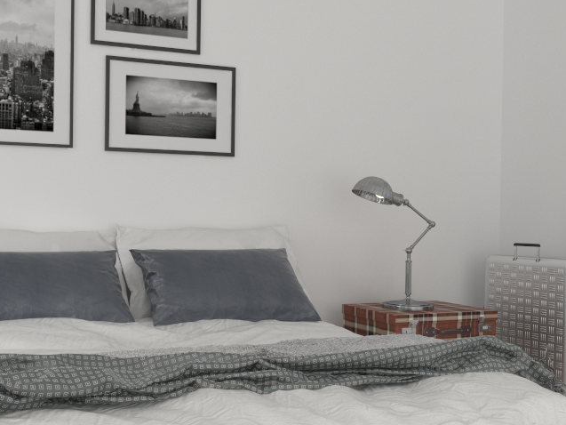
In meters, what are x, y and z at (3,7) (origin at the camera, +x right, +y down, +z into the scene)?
(-1.36, -0.99, 3.76)

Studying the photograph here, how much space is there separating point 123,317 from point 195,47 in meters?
1.61

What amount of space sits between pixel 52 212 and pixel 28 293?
30.5 inches

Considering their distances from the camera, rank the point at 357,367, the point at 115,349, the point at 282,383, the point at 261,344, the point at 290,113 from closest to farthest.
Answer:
the point at 282,383
the point at 357,367
the point at 115,349
the point at 261,344
the point at 290,113

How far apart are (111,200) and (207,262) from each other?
0.70 meters

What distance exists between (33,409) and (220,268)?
1704mm

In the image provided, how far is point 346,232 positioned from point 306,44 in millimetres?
1106

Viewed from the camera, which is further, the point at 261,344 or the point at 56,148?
the point at 56,148

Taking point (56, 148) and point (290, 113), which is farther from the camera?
point (290, 113)

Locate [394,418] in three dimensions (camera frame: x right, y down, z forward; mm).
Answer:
(298, 549, 2117)

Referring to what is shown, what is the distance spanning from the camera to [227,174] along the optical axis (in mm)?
4304

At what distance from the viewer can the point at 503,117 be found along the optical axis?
516 cm

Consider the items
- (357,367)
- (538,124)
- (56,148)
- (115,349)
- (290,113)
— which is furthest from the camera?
(538,124)

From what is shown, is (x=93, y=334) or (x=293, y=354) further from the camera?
(x=93, y=334)

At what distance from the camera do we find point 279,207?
4.45 metres

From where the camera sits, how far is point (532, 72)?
494 centimetres

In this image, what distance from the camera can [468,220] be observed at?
5.05m

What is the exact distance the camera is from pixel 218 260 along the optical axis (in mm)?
3707

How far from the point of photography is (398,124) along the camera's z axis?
15.8 ft

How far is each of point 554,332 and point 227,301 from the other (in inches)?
76.7

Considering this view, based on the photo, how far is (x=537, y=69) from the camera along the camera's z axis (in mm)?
4911

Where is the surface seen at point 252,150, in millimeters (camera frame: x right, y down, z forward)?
(-169, -342, 4374)

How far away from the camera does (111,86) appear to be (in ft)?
13.1
